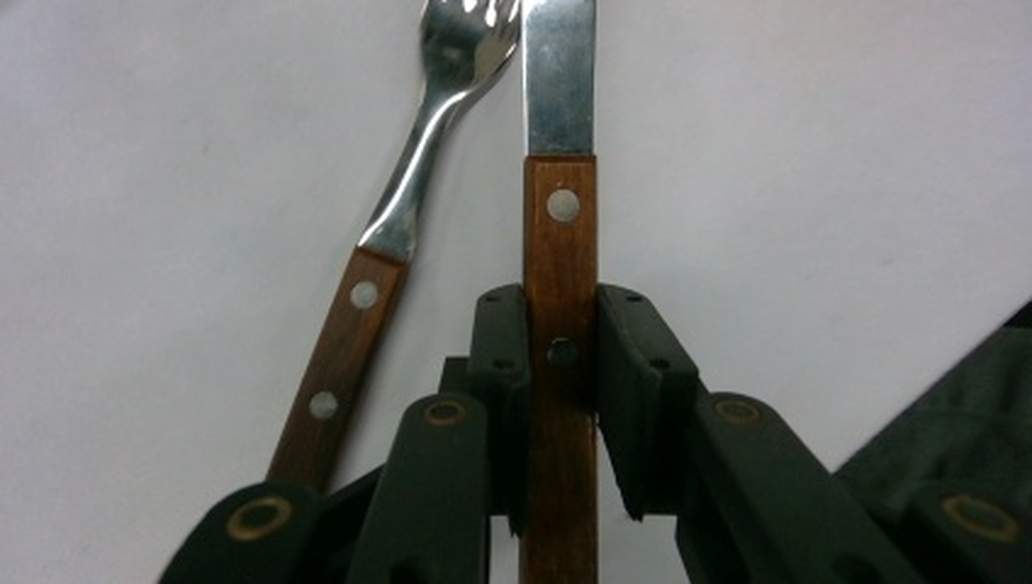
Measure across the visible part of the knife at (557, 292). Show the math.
Physical size ≈ 1.2 cm
Edges: (524, 292), (595, 292)
Apparent size = 595 - 524 = 71 px
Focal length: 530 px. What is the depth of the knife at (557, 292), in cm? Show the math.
Distance from the camera = focal length * physical size / apparent size = 530 * 1.2 / 71 = 9.0 cm
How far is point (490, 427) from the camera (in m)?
0.07
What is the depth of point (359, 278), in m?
0.12
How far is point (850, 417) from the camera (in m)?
0.14
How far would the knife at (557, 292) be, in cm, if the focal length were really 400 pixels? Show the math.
Distance from the camera = focal length * physical size / apparent size = 400 * 1.2 / 71 = 6.8 cm
